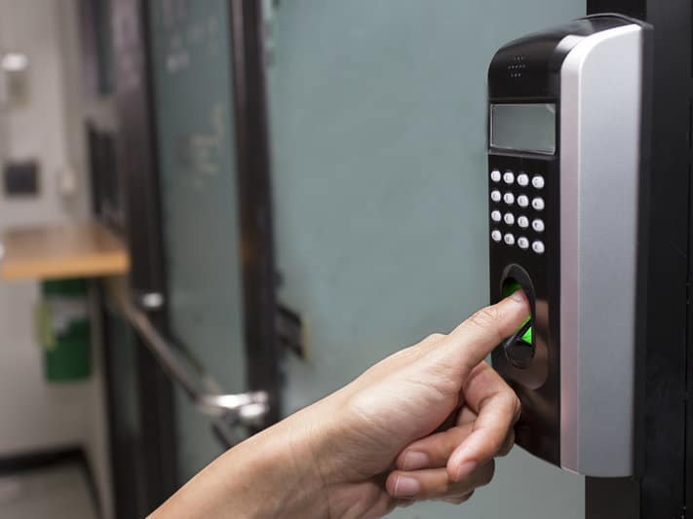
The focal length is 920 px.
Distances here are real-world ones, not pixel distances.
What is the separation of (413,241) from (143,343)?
1477mm

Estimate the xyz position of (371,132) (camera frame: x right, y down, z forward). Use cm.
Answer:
(2, -12, 87)

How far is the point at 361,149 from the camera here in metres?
0.90

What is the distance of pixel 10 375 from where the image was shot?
3349 millimetres

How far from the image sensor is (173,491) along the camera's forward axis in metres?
2.02

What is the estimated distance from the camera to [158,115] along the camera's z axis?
196 centimetres

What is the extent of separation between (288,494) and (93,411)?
2.81m

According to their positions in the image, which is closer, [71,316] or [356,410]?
[356,410]

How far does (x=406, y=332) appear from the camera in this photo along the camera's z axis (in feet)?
2.73

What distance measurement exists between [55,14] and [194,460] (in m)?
2.00

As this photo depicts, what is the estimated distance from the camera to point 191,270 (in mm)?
1798

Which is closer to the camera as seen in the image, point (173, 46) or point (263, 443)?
point (263, 443)

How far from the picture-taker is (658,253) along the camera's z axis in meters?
0.47

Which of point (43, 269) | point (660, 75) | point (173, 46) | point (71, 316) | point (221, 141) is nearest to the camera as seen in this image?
point (660, 75)

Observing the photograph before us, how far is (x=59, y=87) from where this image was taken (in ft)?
10.7

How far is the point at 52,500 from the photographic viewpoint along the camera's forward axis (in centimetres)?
319

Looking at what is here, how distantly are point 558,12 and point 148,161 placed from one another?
1552mm

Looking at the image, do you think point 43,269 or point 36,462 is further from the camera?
point 36,462

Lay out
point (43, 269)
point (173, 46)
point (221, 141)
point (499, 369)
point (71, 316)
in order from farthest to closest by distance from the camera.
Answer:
point (71, 316) > point (43, 269) > point (173, 46) > point (221, 141) > point (499, 369)

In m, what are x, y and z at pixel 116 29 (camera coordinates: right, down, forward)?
(-0.55, -0.55, 2.18)

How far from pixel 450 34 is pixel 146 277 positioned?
60.2 inches

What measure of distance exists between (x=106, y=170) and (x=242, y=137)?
1.62 metres

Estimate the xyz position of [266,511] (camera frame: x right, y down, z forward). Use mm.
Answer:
(-54, 171, 621)
